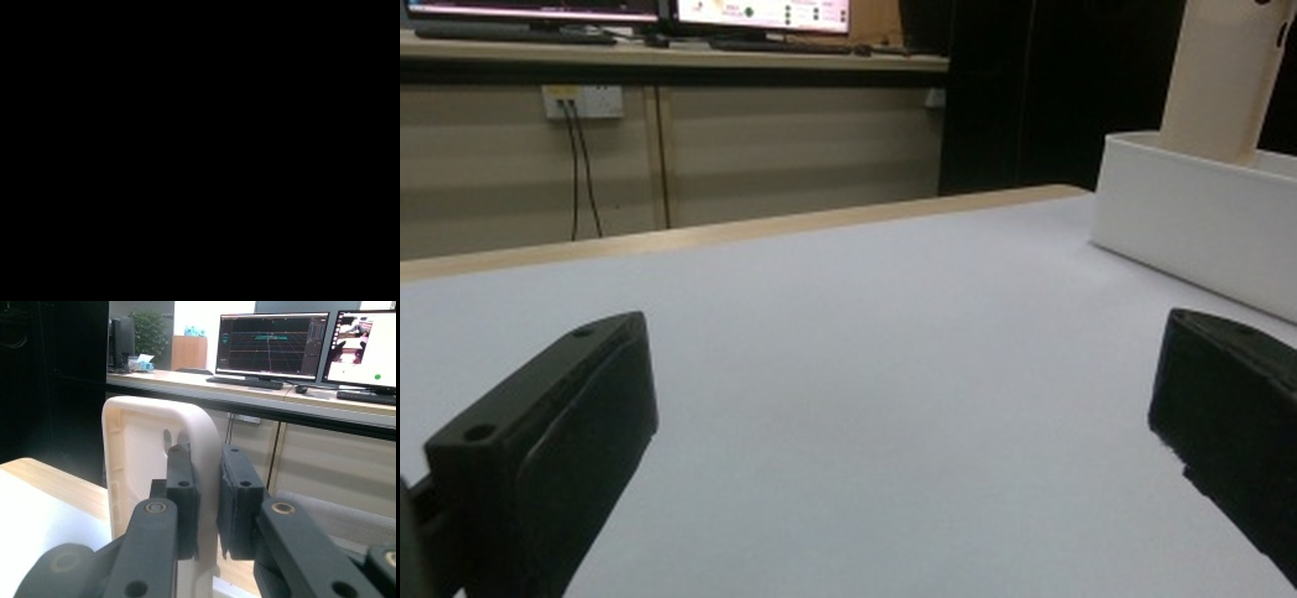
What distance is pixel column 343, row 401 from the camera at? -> About 1.23 metres.
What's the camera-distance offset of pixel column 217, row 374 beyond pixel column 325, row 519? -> About 0.29 metres further away.
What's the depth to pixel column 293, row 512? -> Around 0.07 metres.
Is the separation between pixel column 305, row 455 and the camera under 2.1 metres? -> Yes
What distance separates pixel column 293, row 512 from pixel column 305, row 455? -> About 1.36 metres.
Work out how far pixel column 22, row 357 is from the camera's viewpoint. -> I'd estimate 1.39 metres.
